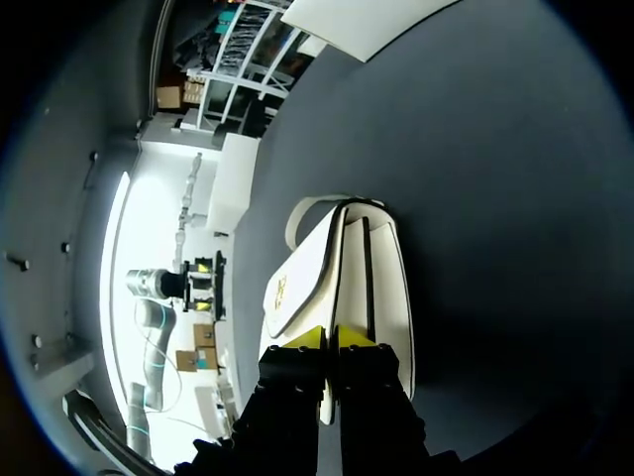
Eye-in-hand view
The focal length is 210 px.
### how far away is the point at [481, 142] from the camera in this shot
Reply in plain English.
10.5 centimetres or so.

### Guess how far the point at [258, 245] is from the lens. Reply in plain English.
That's 52.1 centimetres.

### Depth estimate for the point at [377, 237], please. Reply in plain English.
Roughly 15.1 centimetres from the viewpoint.

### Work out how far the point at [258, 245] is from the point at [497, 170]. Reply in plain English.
Around 51.7 centimetres, point to point.

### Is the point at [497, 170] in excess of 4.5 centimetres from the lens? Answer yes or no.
yes

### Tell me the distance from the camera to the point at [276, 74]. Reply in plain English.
Its depth is about 222.4 centimetres.

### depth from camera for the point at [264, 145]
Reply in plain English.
The point at [264, 145] sits about 66.1 centimetres away.

